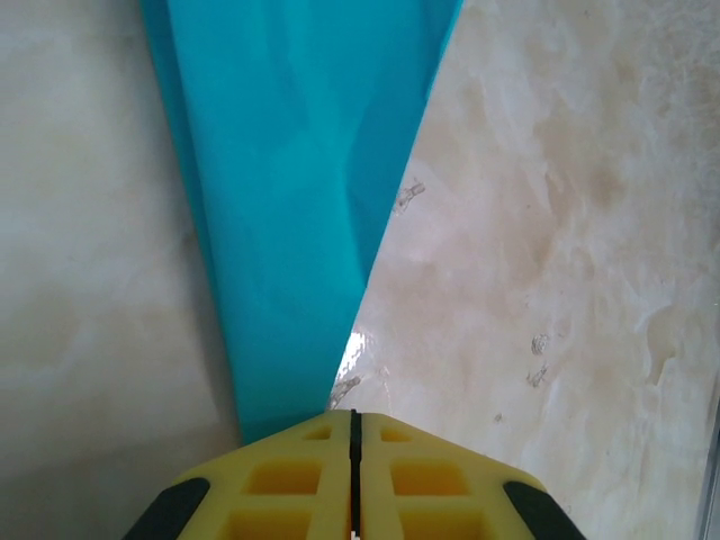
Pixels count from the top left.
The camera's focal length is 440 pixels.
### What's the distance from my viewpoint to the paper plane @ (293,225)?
92 millimeters or so.

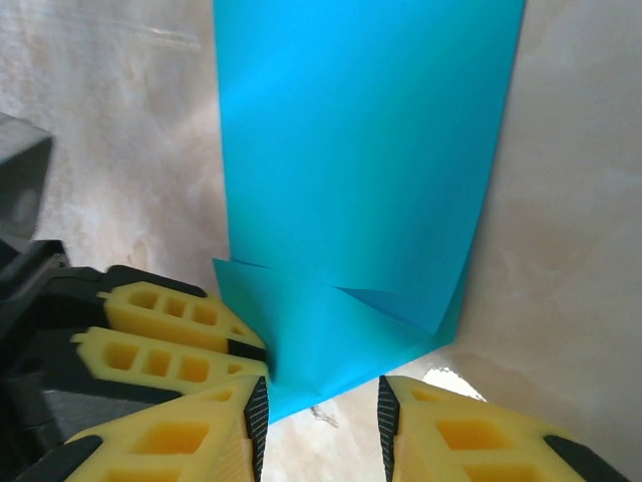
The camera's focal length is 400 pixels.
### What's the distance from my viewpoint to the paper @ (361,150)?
104 millimeters or so.

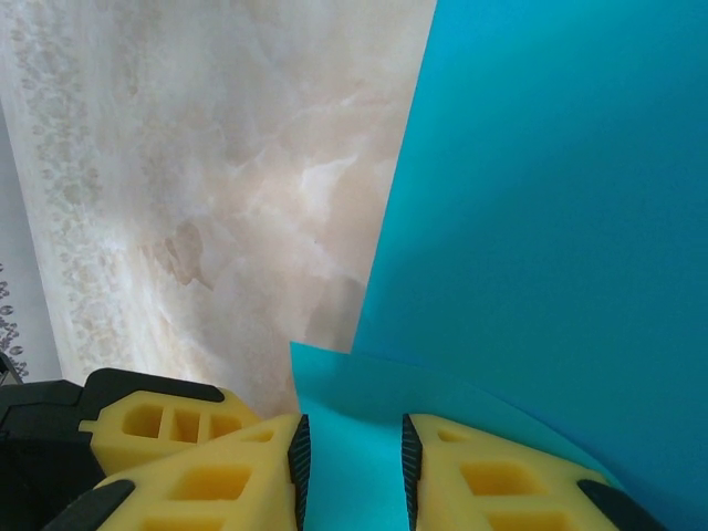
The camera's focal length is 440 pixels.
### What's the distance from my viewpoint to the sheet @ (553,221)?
67 millimeters or so.

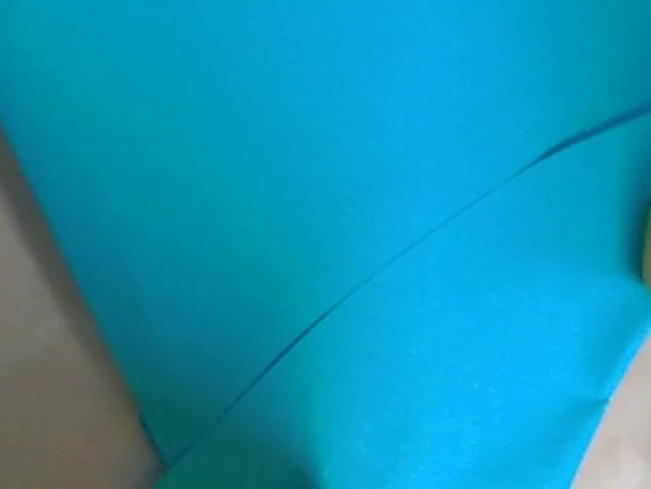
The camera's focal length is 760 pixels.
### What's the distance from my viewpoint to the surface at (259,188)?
75 millimeters or so.

